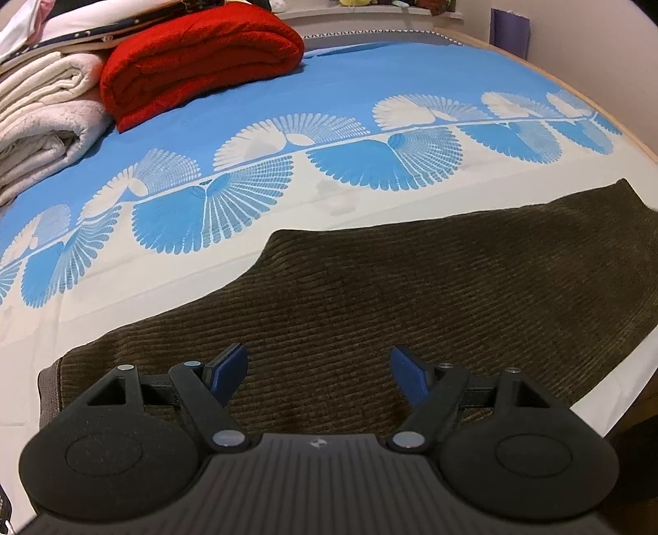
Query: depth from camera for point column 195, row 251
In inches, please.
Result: 14.6 in
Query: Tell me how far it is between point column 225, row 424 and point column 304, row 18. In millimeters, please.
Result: 1459 mm
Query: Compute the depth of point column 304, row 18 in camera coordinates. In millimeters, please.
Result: 974 mm
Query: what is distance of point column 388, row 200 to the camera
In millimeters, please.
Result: 395 mm
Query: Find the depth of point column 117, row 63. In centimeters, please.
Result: 50.7 cm
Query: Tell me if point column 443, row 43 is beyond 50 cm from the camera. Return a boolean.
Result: true
